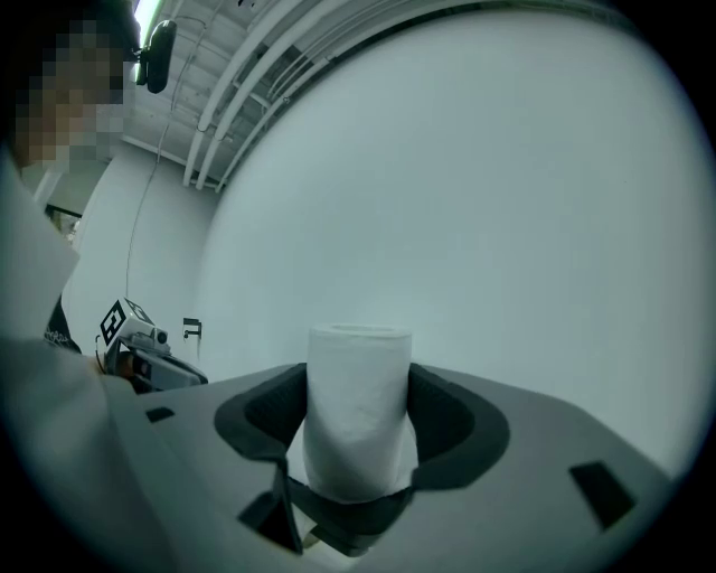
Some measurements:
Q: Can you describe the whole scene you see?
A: A gripper with dark fingers is holding a white paper roll in front of a plain, pale wall. On the left is a person with a blurred face, near another device that has a black-and-white square marker on it. Pipes run along the ceiling above.
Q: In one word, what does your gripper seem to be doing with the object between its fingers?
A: Holding
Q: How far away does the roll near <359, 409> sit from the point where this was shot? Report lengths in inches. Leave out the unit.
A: 2.7
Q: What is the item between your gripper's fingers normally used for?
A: Wiping or cleaning
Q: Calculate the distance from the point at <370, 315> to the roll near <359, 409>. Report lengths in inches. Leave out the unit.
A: 3.8
